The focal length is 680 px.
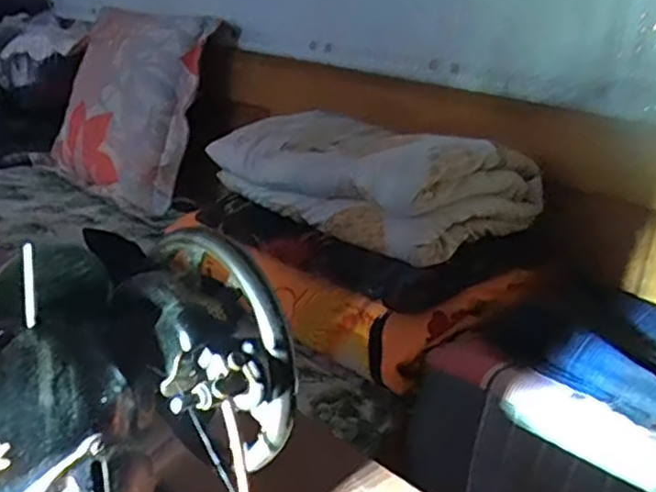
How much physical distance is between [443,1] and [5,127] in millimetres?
1136

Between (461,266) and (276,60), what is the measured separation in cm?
64.3

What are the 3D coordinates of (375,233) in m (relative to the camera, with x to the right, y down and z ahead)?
(0.063, -0.016, 0.888)

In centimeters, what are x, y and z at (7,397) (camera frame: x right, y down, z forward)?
(-12.8, 6.1, 27.2)

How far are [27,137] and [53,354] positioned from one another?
1620 millimetres

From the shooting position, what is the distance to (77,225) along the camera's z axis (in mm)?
1364

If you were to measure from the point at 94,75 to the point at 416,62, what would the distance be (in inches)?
33.34

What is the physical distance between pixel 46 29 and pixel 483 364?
4.554 ft

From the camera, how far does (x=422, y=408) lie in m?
0.85

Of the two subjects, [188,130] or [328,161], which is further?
[188,130]

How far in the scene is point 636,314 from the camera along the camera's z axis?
2.964 ft

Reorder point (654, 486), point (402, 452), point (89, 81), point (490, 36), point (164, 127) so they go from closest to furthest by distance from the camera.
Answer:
point (654, 486) < point (402, 452) < point (490, 36) < point (164, 127) < point (89, 81)

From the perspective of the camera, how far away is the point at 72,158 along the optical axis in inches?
64.75

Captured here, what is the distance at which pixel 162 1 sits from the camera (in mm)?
1763

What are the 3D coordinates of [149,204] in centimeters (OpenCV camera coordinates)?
(-38.8, -9.0, 148.2)

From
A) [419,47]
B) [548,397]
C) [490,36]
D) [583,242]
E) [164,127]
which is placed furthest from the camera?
[164,127]

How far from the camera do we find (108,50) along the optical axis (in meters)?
1.62

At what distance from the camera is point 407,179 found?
833 millimetres

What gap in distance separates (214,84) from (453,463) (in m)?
0.96

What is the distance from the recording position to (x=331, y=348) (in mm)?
895

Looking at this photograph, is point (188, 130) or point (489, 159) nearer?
point (489, 159)

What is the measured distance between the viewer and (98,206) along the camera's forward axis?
145.0cm

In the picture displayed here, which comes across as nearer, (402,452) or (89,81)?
(402,452)
